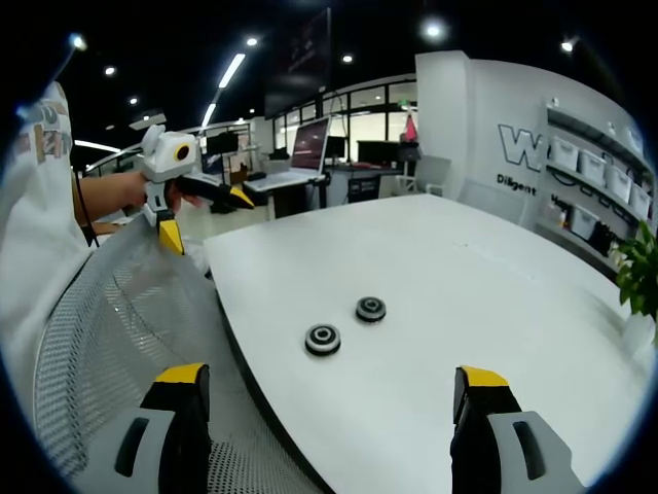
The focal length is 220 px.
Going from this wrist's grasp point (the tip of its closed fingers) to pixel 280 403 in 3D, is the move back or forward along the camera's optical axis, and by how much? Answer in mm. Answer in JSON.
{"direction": "forward", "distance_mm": 61}

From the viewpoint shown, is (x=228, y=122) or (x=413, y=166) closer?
(x=413, y=166)

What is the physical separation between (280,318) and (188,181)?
9.75 inches

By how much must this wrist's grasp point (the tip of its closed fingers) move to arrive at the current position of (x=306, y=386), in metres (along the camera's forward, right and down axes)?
(0.082, -0.031, 0.073)

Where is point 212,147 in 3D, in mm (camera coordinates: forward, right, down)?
(2694, -1862, -1778)

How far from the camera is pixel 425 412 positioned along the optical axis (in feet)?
0.56

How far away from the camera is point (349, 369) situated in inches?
8.94

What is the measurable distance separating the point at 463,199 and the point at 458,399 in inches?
53.25

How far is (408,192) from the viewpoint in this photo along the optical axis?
2463 millimetres

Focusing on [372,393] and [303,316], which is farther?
[303,316]

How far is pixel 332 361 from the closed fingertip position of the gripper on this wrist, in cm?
12.6

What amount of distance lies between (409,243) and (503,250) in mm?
327

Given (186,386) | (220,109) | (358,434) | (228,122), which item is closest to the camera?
(186,386)

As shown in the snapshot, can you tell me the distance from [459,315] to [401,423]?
20.5 cm

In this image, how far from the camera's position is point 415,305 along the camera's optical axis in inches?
12.80

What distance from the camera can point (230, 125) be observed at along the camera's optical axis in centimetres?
404.0

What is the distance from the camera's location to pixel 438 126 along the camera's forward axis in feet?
6.25

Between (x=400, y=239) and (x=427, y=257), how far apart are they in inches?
4.16

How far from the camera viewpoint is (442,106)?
69.05 inches

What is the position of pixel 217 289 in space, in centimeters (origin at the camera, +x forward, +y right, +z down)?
(35.8, -20.9, 5.2)

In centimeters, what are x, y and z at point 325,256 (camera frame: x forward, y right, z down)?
(46.6, -1.3, -1.0)

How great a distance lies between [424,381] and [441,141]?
2562mm

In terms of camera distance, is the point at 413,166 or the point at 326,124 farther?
the point at 413,166

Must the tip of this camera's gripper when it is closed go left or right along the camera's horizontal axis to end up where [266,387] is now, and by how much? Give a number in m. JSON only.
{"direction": "left", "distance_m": 0.075}

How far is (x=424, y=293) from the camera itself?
13.79 inches

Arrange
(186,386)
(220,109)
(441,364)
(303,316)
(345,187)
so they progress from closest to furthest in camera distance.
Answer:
(186,386) < (441,364) < (303,316) < (345,187) < (220,109)

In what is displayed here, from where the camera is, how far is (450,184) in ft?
6.78
